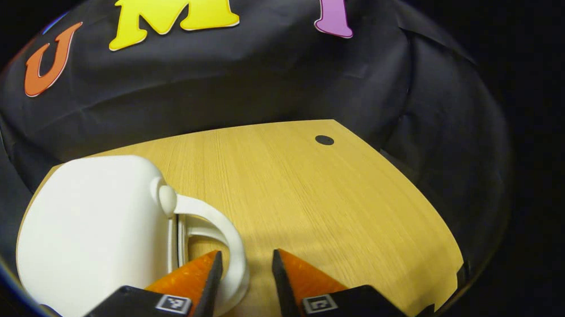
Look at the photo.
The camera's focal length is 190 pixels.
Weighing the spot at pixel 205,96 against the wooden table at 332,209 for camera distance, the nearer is the wooden table at 332,209.
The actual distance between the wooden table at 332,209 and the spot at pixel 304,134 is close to 28.4 centimeters.
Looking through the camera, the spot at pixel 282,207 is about 29.0 centimeters away.
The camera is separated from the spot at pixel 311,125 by 57.3 centimeters.
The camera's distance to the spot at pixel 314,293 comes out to 6.9 centimeters.
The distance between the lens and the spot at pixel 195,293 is 6.1 centimeters.
